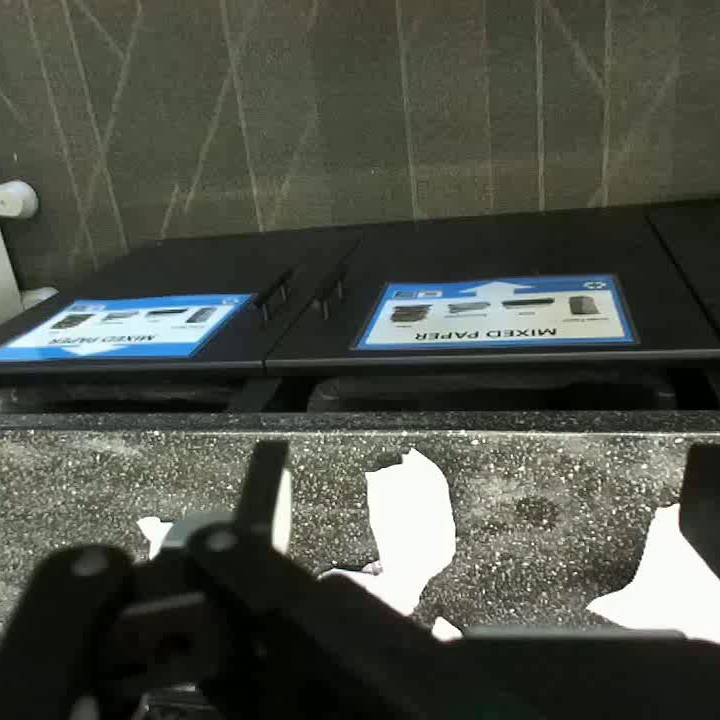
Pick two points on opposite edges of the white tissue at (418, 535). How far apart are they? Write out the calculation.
True size ≈ 7.6 cm
Edges: (370, 515), (454, 550)
Size in pixels = √((454 - 370)² + (550 - 515)²) = 91 px
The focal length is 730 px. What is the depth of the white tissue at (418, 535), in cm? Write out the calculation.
Depth = focal length × true size / size in pixels = 730 × 7.6 / 91 = 61.0 cm
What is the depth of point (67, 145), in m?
1.49
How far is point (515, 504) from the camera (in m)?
0.58
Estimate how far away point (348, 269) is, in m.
1.09
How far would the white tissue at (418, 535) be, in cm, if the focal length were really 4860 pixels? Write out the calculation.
Depth = focal length × true size / size in pixels = 4860 × 7.6 / 91 = 405.9 cm
